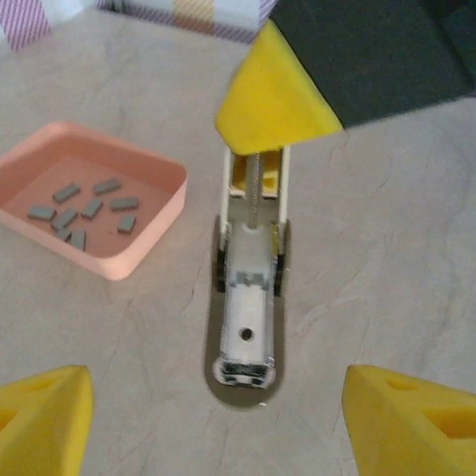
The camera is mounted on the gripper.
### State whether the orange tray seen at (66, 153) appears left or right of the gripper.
Left

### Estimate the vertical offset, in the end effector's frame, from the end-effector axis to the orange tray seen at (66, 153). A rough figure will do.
Down by 0.03 meters

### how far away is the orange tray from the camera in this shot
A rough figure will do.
0.45 meters

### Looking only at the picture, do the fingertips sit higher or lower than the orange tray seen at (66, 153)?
Lower

